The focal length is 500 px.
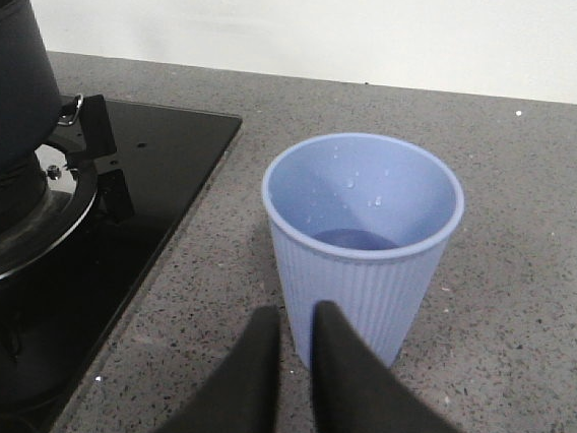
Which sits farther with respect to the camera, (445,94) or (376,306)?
(445,94)

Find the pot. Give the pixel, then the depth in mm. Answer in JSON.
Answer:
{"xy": [4, 64], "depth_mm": 268}

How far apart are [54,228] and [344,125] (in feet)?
0.835

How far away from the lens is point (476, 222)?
13.81 inches

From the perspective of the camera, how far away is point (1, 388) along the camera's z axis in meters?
0.254

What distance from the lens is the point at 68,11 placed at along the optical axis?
54.3cm

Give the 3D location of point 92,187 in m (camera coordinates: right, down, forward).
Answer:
(-0.142, -0.021, 0.367)

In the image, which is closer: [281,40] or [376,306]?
[376,306]

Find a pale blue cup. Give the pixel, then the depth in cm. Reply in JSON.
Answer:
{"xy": [365, 237], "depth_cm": 26.0}

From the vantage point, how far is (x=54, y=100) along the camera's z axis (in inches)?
12.69

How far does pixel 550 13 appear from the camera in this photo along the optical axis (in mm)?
435

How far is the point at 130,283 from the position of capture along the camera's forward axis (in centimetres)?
30.6

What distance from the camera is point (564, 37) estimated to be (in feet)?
1.462

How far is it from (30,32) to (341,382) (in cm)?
28.6

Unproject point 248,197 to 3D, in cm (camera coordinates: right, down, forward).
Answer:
(-3.0, -1.4, 37.5)

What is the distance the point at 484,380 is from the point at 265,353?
198 millimetres

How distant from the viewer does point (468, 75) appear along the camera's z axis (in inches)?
19.30

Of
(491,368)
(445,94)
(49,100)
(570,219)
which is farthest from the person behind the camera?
(445,94)

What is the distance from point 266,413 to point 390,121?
39.4cm
